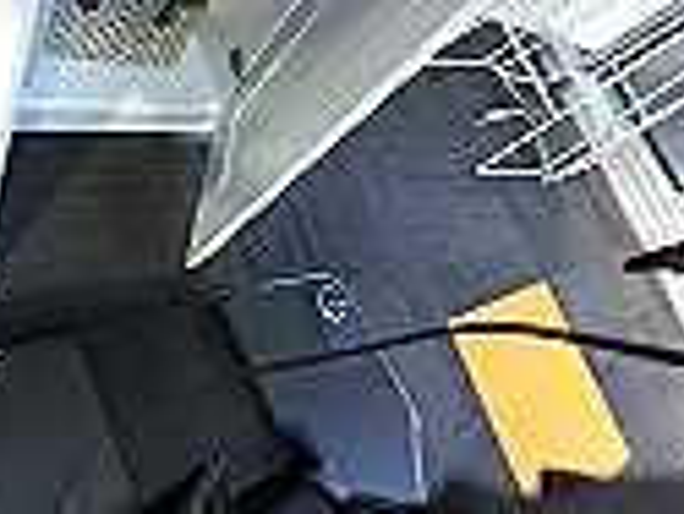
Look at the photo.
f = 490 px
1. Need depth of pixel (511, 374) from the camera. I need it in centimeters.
Pixel (511, 374) sits about 144.6 centimeters away.
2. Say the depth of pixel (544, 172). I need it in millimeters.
Somewhere near 2176 millimeters.
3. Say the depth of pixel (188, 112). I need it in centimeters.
100.3 centimeters.
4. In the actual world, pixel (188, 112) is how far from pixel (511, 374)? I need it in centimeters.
roughly 111.3 centimeters
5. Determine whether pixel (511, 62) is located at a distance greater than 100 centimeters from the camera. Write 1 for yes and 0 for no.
1
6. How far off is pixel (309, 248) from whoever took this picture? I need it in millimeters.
Around 1166 millimeters.
